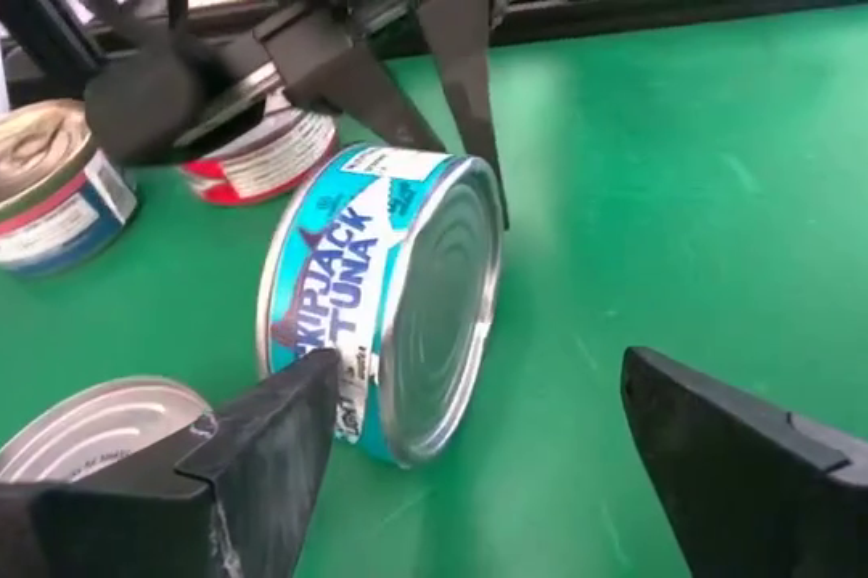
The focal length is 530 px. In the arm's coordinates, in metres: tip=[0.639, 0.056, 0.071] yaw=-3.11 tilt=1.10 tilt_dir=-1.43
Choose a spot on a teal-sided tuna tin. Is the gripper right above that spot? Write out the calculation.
Teal-sided tuna tin: at (389, 297)
Spot straight below the gripper: (518, 484)
Gap right in the image ≈ -0.020 m
Gap up in the image ≈ 0.012 m
Image right, in the arm's axes = (cos(yaw), sin(yaw)) = (cos(-3.11), sin(-3.11)) = (-1.000, -0.032)
Image up, in the arm's axes = (-sin(yaw), cos(yaw)) = (0.032, -1.000)
Move = gap right × image right + gap up × image up = -0.020 × (-1.000, -0.032) + 0.012 × (0.032, -1.000) = (0.020, -0.011) m
New position = tip + move = (0.639, 0.056) + (0.020, -0.011) = (0.659, 0.045) m
Length of the move = √(0.020² + (-0.011)²) = 0.023 m
Lined up (within 0.02 m)? 0.023 ≥ 0.02, so no
